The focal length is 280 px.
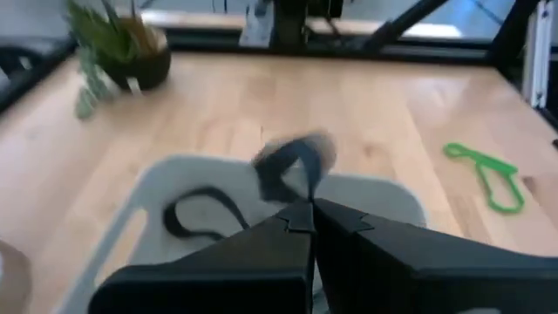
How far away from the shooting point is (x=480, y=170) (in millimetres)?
316

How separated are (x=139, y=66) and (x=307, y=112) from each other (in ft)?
0.748

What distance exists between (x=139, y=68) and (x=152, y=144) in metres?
0.110

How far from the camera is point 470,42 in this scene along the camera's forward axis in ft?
1.632

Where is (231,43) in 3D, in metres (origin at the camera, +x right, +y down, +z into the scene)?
(-0.085, -0.200, 0.482)

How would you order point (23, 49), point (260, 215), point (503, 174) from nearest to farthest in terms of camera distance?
point (260, 215) < point (503, 174) < point (23, 49)

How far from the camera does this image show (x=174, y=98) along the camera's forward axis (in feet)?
1.312

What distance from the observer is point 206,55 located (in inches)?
19.11

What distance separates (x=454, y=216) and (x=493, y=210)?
0.144 feet

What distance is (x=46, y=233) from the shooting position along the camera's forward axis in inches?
10.03

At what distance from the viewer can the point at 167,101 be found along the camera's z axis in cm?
39.5

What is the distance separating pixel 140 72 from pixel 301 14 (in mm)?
266

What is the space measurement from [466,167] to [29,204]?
18.21 inches

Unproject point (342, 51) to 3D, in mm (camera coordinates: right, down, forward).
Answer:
(103, -183, 475)

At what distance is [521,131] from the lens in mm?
366

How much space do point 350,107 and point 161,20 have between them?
0.428m

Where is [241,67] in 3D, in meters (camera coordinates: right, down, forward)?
(-0.064, -0.151, 0.461)

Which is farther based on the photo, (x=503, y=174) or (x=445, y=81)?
(x=445, y=81)

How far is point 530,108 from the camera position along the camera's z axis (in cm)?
40.2

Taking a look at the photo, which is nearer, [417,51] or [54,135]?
[54,135]

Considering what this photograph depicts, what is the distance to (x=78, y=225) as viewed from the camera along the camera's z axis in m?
0.261

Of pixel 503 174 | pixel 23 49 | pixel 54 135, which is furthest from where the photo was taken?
pixel 23 49

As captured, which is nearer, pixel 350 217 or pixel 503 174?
pixel 350 217
